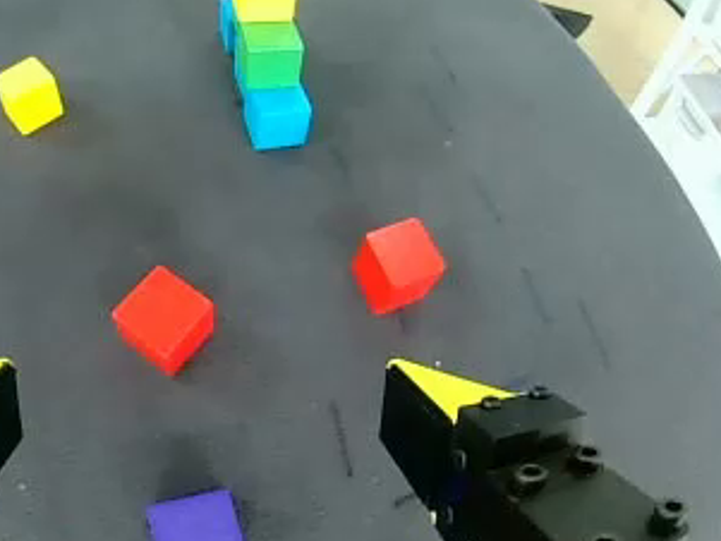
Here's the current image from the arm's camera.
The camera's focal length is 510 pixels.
Q: Measure the straight-line distance from the purple cube at pixel (200,537) to pixel (5,386).
A: I'd say 9.6 cm.
Q: distance from pixel (434,460) to pixel (343,75)?
A: approx 28.8 cm
Q: How much distance separates the camera from the purple cube at pixel (200,537)?
A: About 15.4 cm from the camera.
Q: Please give distance of pixel (207,465) from pixel (192,365).
A: Around 4.6 cm, point to point.
Q: If I drew a straight line from pixel (216,1) to pixel (8,87), how long would it be?
A: That's roughly 18.6 cm.
Q: Assess if pixel (207,465) is at a larger distance from the camera than pixel (343,75).
A: nope
Q: For pixel (5,386) and pixel (192,365), which is farther from the camera?
A: Pixel (192,365) is more distant.
